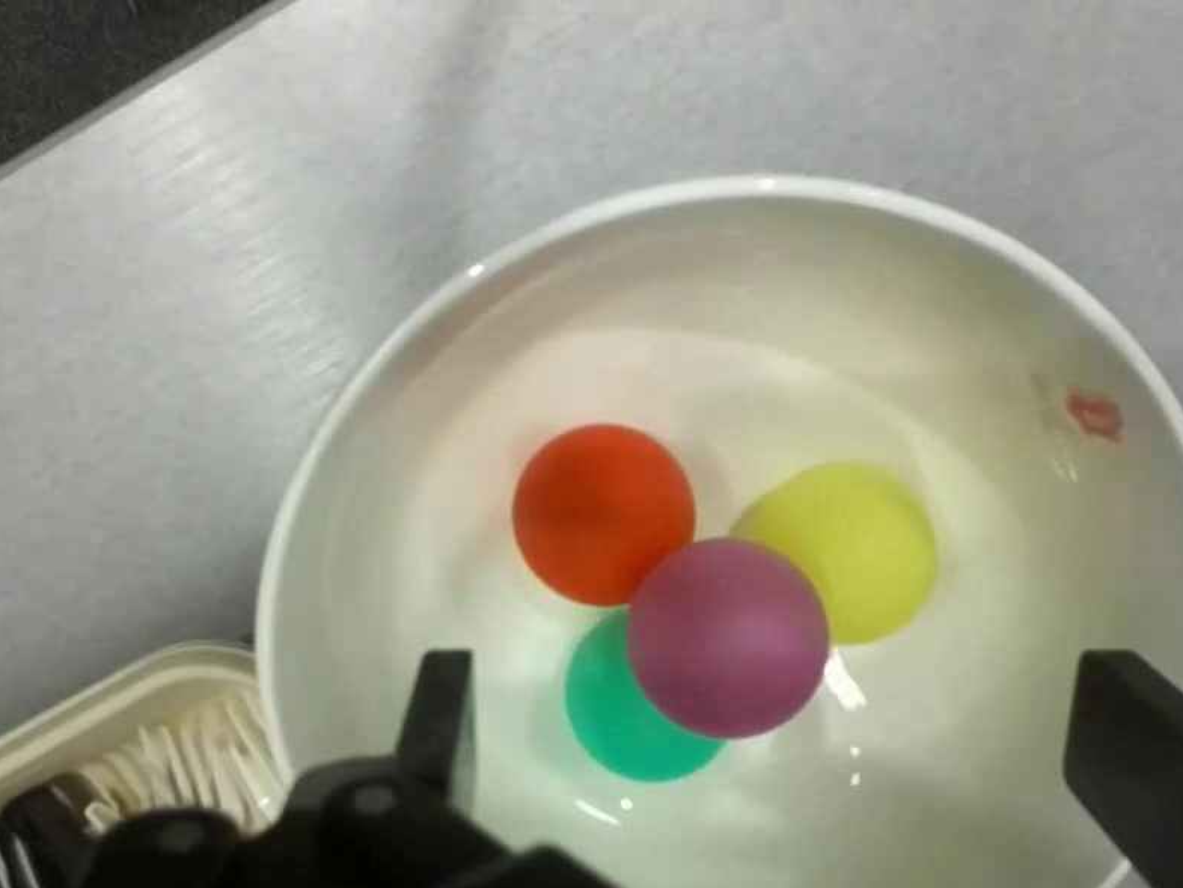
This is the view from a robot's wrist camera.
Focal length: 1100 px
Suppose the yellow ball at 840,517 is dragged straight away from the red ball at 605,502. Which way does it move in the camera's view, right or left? Right
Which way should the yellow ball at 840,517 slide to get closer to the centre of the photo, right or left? Left
